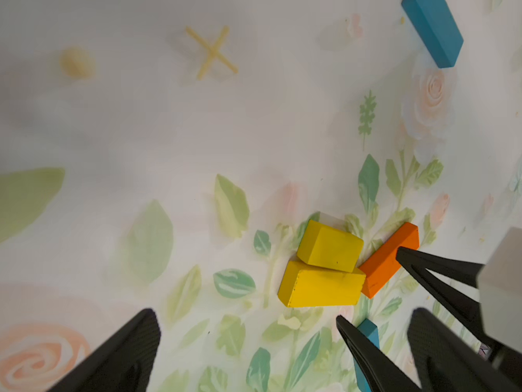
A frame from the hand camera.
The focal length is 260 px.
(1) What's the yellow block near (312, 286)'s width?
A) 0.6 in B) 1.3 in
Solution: B)
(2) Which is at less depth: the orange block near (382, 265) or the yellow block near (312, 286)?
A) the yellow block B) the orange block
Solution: A)
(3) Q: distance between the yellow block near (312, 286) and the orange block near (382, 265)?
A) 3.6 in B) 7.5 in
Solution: A)
